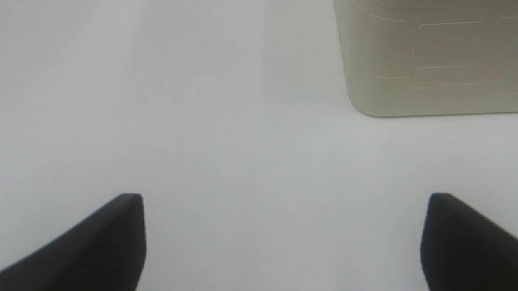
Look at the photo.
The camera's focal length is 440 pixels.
Input: The beige basket at (443, 36), left or right of the fingertips, and how much? No need to be exact.
Output: I'd say 14 centimetres to the right.
Input: Determine if the end effector, advanced 13 centimetres along its pointing direction, would still be short of the beige basket at (443, 36). Yes or no?
Output: yes
